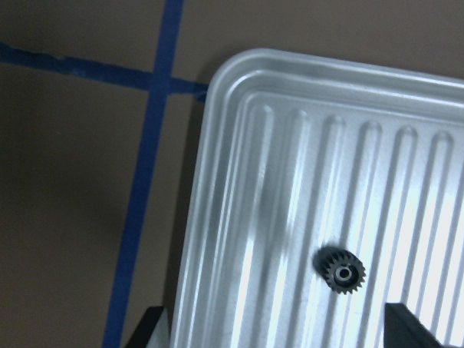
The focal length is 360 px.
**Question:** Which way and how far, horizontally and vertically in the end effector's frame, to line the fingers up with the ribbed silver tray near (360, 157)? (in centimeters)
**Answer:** The sideways and vertical offset from the gripper's axis to the ribbed silver tray near (360, 157) is 5.1 cm right and 6.8 cm up.

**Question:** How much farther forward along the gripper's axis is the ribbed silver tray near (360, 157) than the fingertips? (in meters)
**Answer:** To be level with the ribbed silver tray near (360, 157), the gripper must still advance 0.045 m.

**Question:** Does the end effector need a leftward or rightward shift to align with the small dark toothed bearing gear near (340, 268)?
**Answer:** Measured against the claw, the small dark toothed bearing gear near (340, 268) lies right.

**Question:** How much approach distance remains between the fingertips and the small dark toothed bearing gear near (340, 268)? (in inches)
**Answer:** Projected onto the approach axis, the distance from the fingertips to the small dark toothed bearing gear near (340, 268) comes to 1.3 in.

